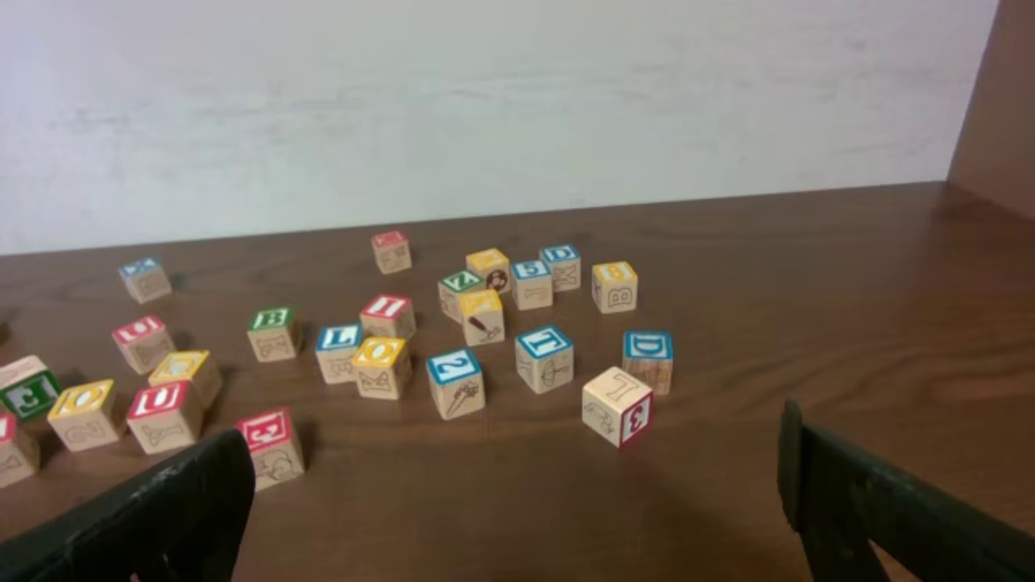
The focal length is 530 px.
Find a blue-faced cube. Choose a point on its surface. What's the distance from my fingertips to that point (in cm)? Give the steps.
Where the fingertips would meet: pixel (511, 481), depth ~ 9.5 cm
Blue-faced cube: pixel (544, 348), depth ~ 34.8 cm
Ahead = object depth - fingertip depth = 34.8 - 9.5 = 25.3 cm
Right of the fingertips ~ 2.1 cm
Down from the fingertips ~ 0.5 cm
Distance = sqrt(ahead**2 + right**2 + down**2) = sqrt(25.3**2 + 2.1**2 + 0.5**2) = 25.4 cm
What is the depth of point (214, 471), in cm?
8.1
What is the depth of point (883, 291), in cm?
43.3
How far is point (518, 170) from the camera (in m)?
0.599
